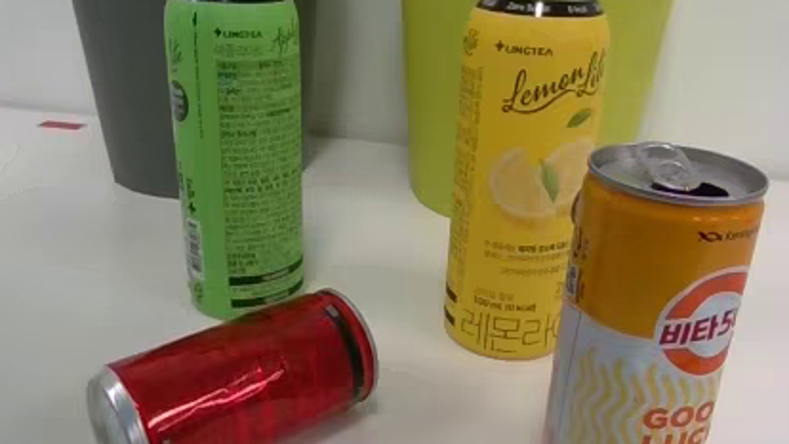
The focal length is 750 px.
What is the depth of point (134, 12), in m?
0.472
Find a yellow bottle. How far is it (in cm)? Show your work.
Pixel: (534, 63)
Opposite edges: (459, 121), (597, 132)
Size in pixels = sqrt((597 - 459)^2 + (132 - 121)^2) = 138 px
Physical size: about 6.0 cm
Distance from the camera = focal length * physical size / size in pixels = 750 * 6.0 / 138 = 32.6 cm
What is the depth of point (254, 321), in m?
0.296
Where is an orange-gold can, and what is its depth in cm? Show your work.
Pixel: (658, 262)
Opposite edges: (562, 320), (725, 359)
Size in pixels = sqrt((725 - 562)^2 + (359 - 320)^2) = 168 px
Physical size: about 5.1 cm
Distance from the camera = focal length * physical size / size in pixels = 750 * 5.1 / 168 = 22.8 cm
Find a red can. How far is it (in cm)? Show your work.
Pixel: (204, 403)
Opposite edges: (97, 441), (372, 343)
Size in pixels = sqrt((372 - 97)^2 + (441 - 343)^2) = 292 px
Physical size: about 10.9 cm
Distance from the camera = focal length * physical size / size in pixels = 750 * 10.9 / 292 = 28.0 cm
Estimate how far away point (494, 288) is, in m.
0.351
